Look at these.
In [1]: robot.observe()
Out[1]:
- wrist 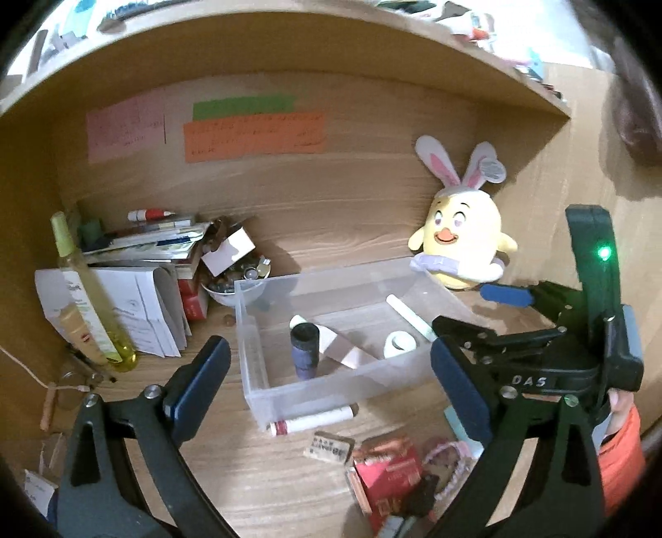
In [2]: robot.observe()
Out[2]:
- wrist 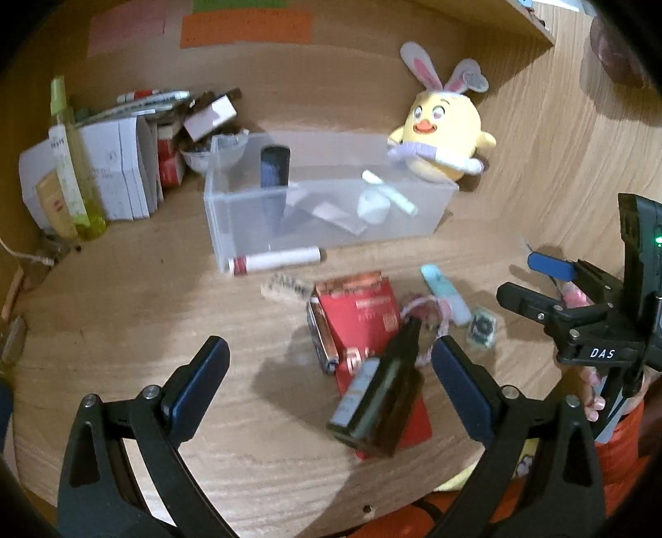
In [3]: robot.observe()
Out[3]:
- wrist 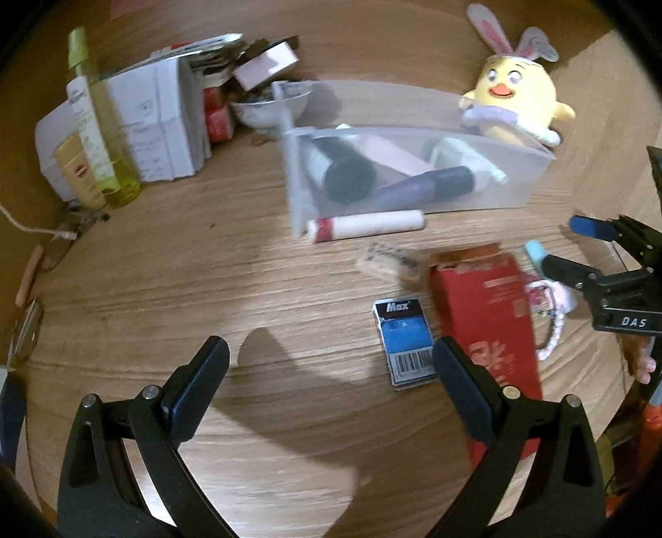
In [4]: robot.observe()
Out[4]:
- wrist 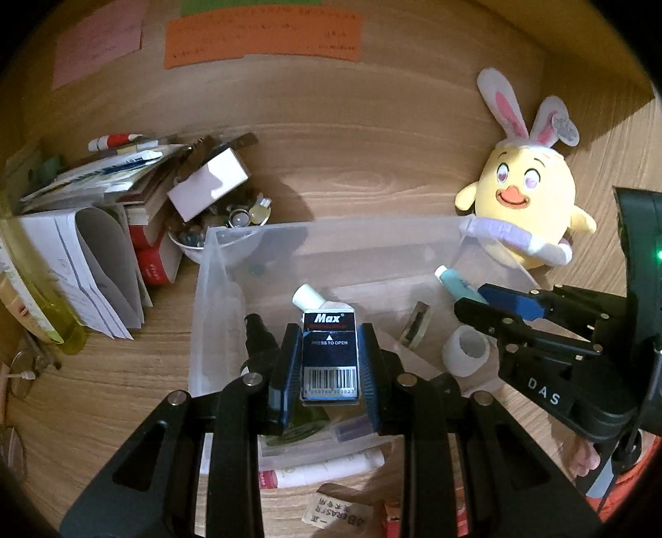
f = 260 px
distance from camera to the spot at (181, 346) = 18.3 centimetres
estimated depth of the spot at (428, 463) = 4.2 centimetres
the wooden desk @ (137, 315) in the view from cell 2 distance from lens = 16.9 centimetres
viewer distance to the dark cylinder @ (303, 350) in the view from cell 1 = 21.1 centimetres
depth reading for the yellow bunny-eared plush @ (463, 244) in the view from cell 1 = 36.6 centimetres
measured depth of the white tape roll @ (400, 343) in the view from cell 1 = 29.5 centimetres
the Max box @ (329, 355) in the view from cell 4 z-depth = 11.2 centimetres
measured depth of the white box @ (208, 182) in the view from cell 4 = 19.5 centimetres
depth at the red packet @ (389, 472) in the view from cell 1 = 15.9 centimetres
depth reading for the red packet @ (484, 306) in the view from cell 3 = 11.7 centimetres
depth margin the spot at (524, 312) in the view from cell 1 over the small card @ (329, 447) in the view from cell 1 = 16.7 centimetres
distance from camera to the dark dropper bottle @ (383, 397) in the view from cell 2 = 11.5 centimetres
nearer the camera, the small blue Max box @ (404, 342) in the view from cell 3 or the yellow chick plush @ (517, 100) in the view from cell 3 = the small blue Max box
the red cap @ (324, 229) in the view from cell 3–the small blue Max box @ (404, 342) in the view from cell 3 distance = 8.7 centimetres
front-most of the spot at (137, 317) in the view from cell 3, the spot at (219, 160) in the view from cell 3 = the spot at (137, 317) in the view from cell 3
